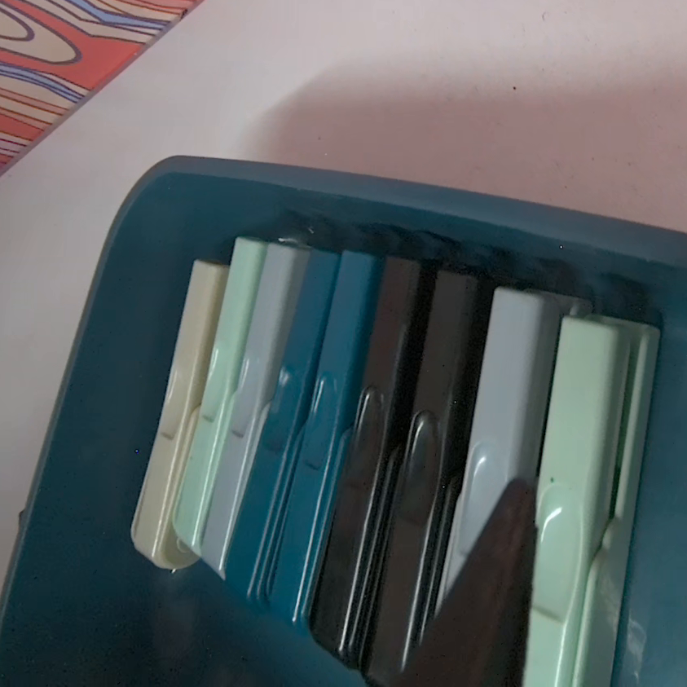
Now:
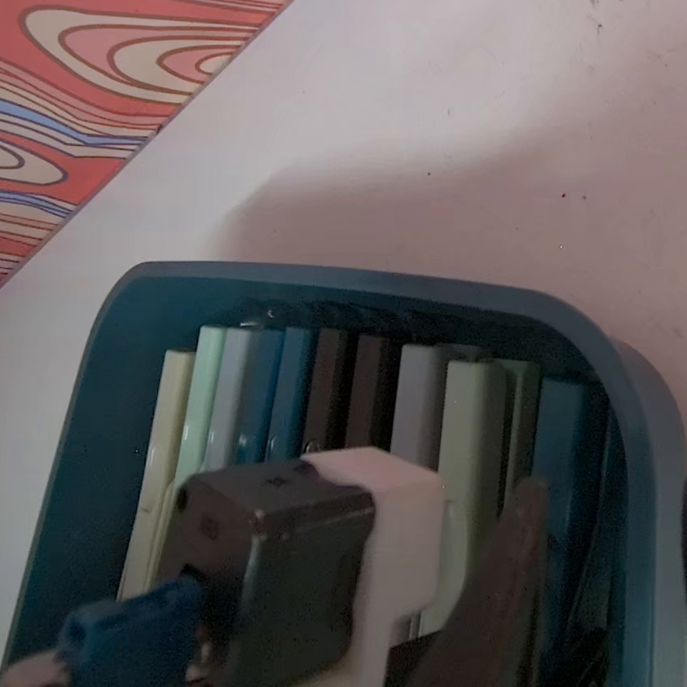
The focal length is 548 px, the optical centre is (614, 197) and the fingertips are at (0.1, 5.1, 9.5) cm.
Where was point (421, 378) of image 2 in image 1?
[520, 331]
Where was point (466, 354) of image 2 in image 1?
[568, 307]
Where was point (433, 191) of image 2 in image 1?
[520, 109]
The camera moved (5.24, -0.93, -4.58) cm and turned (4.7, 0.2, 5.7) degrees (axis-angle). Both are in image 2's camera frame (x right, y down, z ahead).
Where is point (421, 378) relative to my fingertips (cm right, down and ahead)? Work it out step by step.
In image 1: (520, 331)
Lens distortion: small
With the camera's turn undone = (520, 331) rotated by (-4.7, -0.2, -5.7) degrees = (532, 389)
Parallax in x = 532 − 421 = 111 px
Pixels from centre = 532 − 614 = -82 px
Depth = (focal length × move right − pixels from centre × move ahead) ÷ parallax = (548 × 5.24 − (-82) × (-4.58)) ÷ 111 = (2871.52 − 375.56) ÷ 111 = 2495.96 ÷ 111 = 22.5 cm
Right of the camera ≈ -7.9 cm
Down from the camera ≈ 6.9 cm
From the fingertips = (right, down, depth) − fingertips = (-7.9, 6.9, 22.5) − (0.1, 5.1, 9.5) = (-8.0, 1.8, 13.0) cm
Between the fingers? no
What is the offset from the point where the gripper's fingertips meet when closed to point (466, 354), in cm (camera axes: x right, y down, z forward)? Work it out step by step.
In image 1: (568, 307)
Lens distortion: small
With the camera's turn undone = (568, 307) rotated by (-4.7, -0.2, -5.7) degrees = (579, 359)
Parallax in x = 579 − 466 = 113 px
Pixels from centre = 579 − 614 = -35 px
Depth = (focal length × move right − pixels from centre × move ahead) ÷ parallax = (548 × 5.24 − (-35) × (-4.58)) ÷ 113 = (2871.52 − 160.3) ÷ 113 = 2711.22 ÷ 113 = 24.0 cm
Right of the camera ≈ -6.5 cm
Down from the camera ≈ 6.4 cm
From the fingertips = (right, down, depth) − fingertips = (-6.5, 6.4, 24.0) − (0.1, 5.1, 9.5) = (-6.6, 1.3, 14.5) cm
Between the fingers? no
